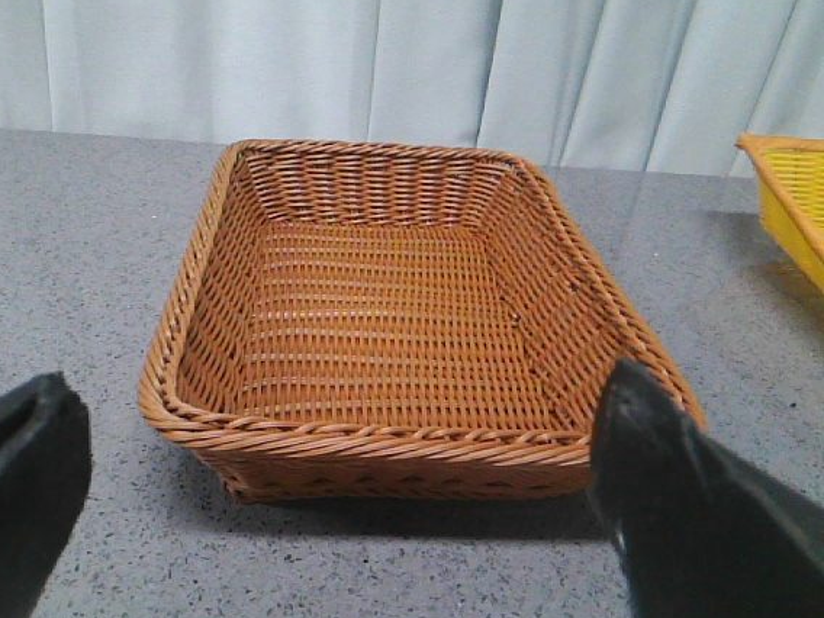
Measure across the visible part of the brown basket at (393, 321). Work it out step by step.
Physical span ≈ 24.0 cm
Edges: (161, 320), (641, 320)
Apparent span = 641 − 161 = 480 px
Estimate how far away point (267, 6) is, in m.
0.67
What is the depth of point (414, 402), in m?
0.38
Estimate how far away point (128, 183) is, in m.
0.63
